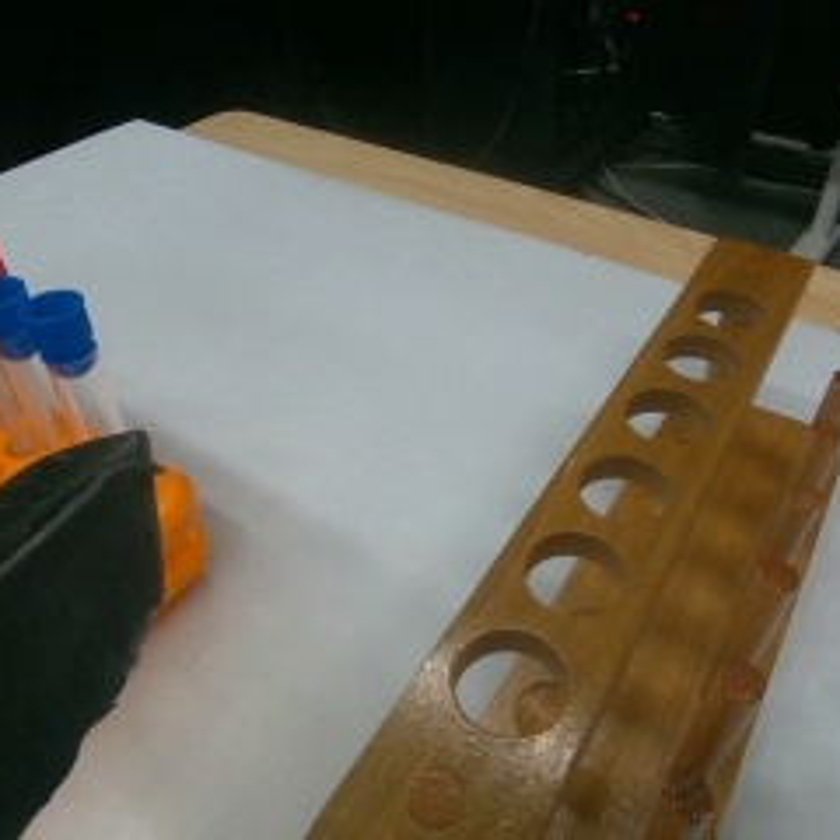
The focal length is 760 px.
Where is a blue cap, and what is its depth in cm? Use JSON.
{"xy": [57, 320], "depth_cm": 19.1}
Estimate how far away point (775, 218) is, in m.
1.77
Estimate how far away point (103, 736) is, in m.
0.23
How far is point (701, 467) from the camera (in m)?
0.19
